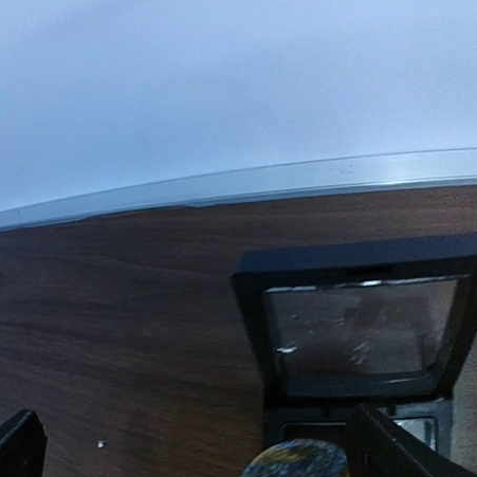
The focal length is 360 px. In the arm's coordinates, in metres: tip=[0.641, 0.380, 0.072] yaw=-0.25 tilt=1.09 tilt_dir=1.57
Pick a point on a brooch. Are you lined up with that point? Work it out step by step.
Brooch: at (291, 473)
Where the gripper would land if it went straight down: (248, 441)
Error right in the image: about 0.019 m
Error up in the image: about -0.015 m
Image right, in the arm's axes = (cos(yaw), sin(yaw)) = (cos(-0.25), sin(-0.25)) = (0.969, -0.247)
Image up, in the arm's axes = (-sin(yaw), cos(yaw)) = (0.247, 0.969)
Move = error right * image right + error up * image up = 0.019 * (0.969, -0.247) + (-0.015) * (0.247, 0.969) = (0.015, -0.019) m
New position = tip + move = (0.641, 0.380) + (0.015, -0.019) = (0.656, 0.361) m
Distance to move = sqrt(0.015^2 + (-0.019)^2) = 0.024 m
Lined up (within 0.02 m)? 0.024 >= 0.02, so no
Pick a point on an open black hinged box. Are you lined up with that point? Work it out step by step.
Open black hinged box: at (363, 331)
Where the gripper would land if it went straight down: (248, 441)
Error right in the image: about 0.050 m
Error up in the image: about 0.022 m
Image right, in the arm's axes = (cos(yaw), sin(yaw)) = (cos(-0.25), sin(-0.25)) = (0.969, -0.247)
Image up, in the arm's axes = (-sin(yaw), cos(yaw)) = (0.247, 0.969)
Move = error right * image right + error up * image up = 0.050 * (0.969, -0.247) + 0.022 * (0.247, 0.969) = (0.054, 0.009) m
New position = tip + move = (0.641, 0.380) + (0.054, 0.009) = (0.695, 0.389) m
Distance to move = sqrt(0.054^2 + 0.009^2) = 0.055 m
Lined up (within 0.02 m)? 0.055 >= 0.02, so no
